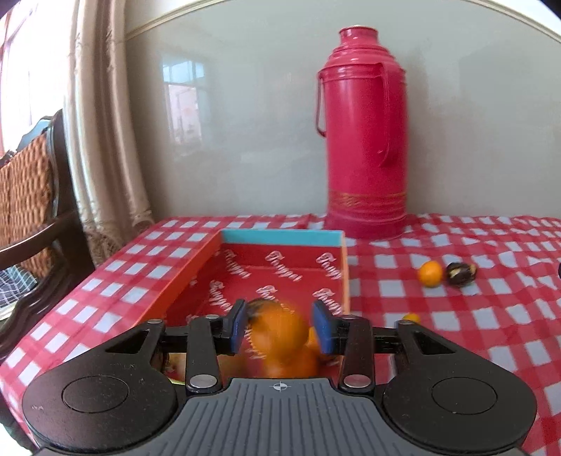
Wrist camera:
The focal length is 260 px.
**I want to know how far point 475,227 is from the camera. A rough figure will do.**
around 0.42m

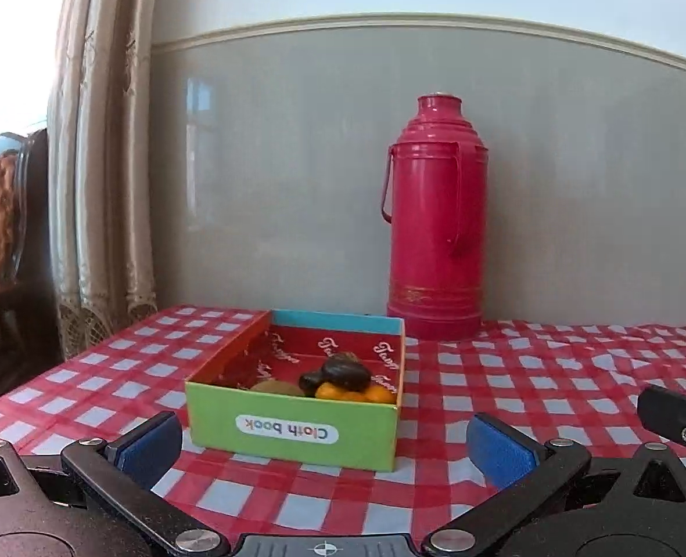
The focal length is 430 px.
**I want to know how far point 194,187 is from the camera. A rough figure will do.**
around 0.81m

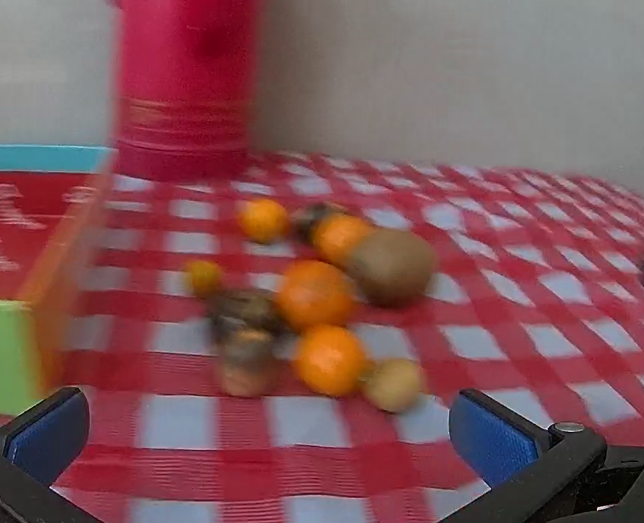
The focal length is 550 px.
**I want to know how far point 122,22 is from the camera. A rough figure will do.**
around 0.47m

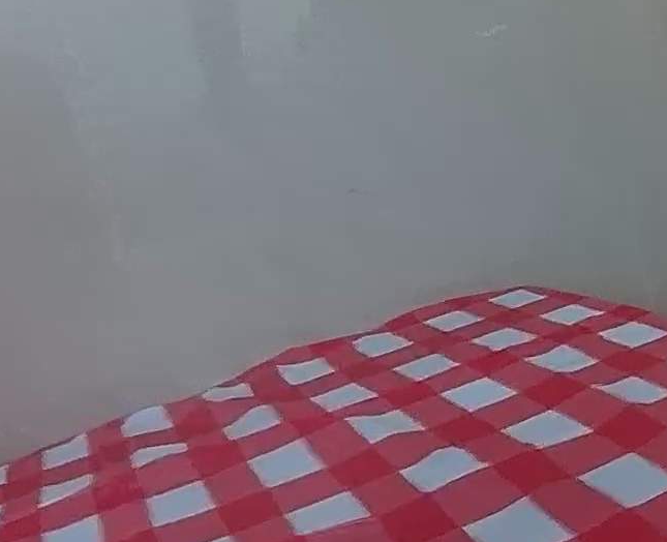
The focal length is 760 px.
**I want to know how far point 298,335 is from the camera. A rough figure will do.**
around 0.56m

